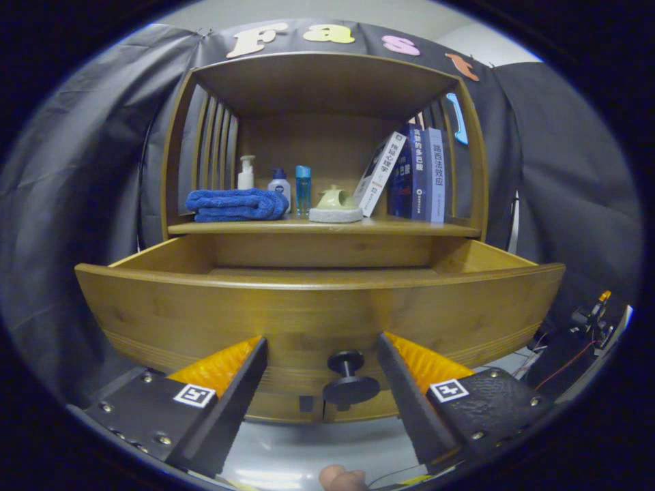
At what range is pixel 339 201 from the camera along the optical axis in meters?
0.37

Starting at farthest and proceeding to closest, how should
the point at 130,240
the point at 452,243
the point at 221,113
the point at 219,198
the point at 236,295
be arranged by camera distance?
the point at 130,240 → the point at 221,113 → the point at 452,243 → the point at 219,198 → the point at 236,295

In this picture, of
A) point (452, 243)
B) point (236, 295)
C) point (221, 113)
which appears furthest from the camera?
point (221, 113)

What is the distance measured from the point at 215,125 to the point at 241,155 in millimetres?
189

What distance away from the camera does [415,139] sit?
443mm

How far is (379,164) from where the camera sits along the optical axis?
1.558 feet

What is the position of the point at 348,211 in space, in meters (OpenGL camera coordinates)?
(0.034, 0.061, -0.345)

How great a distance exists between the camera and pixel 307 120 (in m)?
0.60

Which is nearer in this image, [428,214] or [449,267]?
[449,267]

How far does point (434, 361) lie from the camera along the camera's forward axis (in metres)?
0.10

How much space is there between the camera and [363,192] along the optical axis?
520 mm

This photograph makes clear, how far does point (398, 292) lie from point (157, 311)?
181 mm

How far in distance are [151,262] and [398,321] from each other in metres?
0.28

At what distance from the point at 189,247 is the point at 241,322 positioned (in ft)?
0.86

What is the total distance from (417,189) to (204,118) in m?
0.52

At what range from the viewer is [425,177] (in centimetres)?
46.3

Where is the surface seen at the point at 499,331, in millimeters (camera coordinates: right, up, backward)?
(170, -93, -155)

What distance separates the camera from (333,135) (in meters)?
0.62

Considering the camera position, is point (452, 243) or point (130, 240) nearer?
point (452, 243)

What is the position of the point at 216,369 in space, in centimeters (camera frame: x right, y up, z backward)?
(-5.7, -7.3, -8.8)

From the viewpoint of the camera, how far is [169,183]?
28.7 cm

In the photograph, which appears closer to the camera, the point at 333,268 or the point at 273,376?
the point at 273,376

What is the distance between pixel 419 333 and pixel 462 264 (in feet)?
0.88
